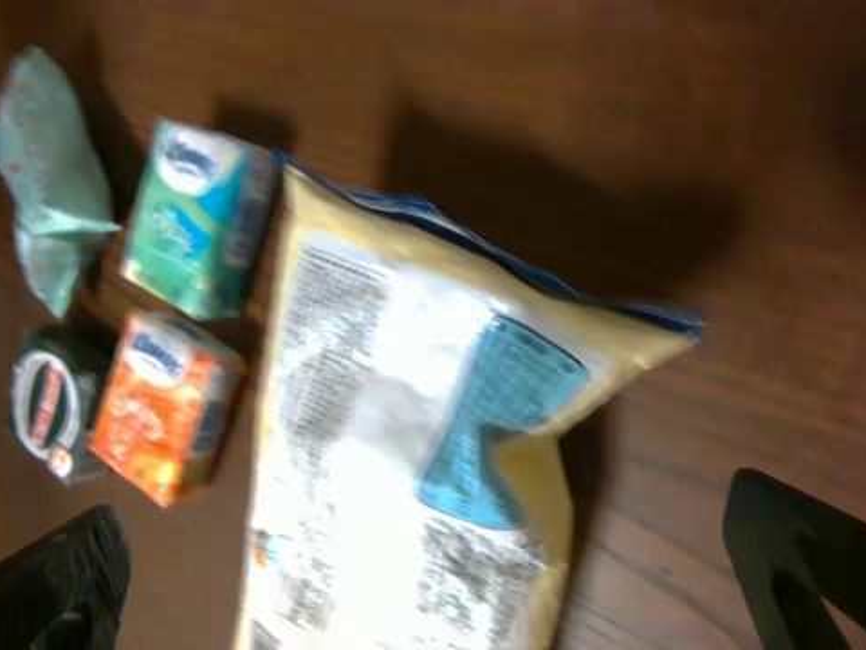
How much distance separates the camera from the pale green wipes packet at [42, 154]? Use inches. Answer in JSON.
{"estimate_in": 10.8}
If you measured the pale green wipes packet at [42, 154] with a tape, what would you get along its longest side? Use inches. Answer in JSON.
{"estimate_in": 4.3}
